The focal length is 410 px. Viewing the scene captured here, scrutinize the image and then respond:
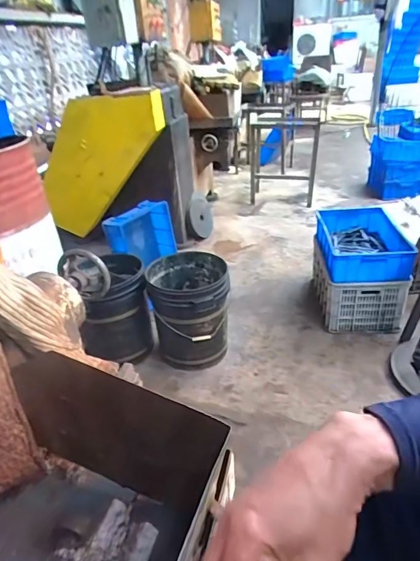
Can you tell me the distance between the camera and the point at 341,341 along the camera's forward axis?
2009 millimetres

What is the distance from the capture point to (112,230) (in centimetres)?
212.5

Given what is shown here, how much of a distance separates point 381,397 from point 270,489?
1.590 m

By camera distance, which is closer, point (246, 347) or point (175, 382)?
point (175, 382)

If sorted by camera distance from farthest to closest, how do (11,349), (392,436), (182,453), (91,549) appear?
(11,349)
(182,453)
(91,549)
(392,436)

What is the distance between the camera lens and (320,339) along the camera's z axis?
6.638ft

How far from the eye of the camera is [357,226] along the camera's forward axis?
88.55 inches

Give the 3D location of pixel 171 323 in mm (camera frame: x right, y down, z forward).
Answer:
(-167, 183, 1737)

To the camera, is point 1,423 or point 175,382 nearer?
point 1,423

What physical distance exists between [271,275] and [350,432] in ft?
7.827

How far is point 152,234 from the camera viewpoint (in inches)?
97.57

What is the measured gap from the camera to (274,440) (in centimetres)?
149.5

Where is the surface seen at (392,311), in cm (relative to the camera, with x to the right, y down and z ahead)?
(87.7, 14.9, 195.1)

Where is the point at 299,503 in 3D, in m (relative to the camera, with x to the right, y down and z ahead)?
(0.056, 0.139, 0.252)

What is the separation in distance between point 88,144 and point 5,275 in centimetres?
234.8

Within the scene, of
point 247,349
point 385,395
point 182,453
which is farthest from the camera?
point 247,349

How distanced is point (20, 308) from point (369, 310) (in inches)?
68.89

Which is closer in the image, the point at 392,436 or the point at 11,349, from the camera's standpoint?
the point at 392,436

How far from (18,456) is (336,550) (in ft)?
1.568

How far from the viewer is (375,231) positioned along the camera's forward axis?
2231mm

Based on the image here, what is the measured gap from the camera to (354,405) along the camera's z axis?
1.594m

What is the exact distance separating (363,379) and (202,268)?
2.912 feet

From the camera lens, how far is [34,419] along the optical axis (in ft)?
1.853
